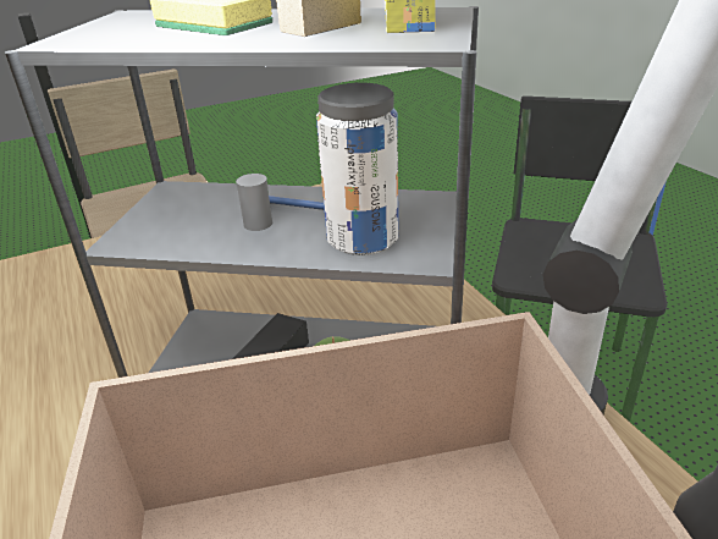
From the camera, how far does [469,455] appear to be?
0.646 meters

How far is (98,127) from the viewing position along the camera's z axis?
82.80 inches

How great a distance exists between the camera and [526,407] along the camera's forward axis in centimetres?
59.6

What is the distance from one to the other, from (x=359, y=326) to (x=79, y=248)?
36.7cm

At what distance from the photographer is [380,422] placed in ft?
1.990

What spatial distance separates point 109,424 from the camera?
1.751ft

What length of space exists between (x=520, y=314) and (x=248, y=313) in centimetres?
42.8

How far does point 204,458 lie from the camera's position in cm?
58.7

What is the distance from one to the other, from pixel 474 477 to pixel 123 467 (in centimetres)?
34.0

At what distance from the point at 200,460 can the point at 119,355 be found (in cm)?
18.3

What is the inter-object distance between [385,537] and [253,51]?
0.446 meters

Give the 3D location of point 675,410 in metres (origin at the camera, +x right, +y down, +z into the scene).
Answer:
(0.961, 0.426, 1.827)

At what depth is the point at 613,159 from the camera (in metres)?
0.516

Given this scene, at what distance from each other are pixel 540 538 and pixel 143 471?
1.238ft

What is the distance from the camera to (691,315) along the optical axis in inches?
86.59

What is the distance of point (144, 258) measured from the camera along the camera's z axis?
24.18 inches

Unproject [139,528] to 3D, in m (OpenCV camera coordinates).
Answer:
(-0.208, 0.246, 0.582)

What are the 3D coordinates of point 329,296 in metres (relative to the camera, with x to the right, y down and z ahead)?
(-0.045, 0.040, 0.912)
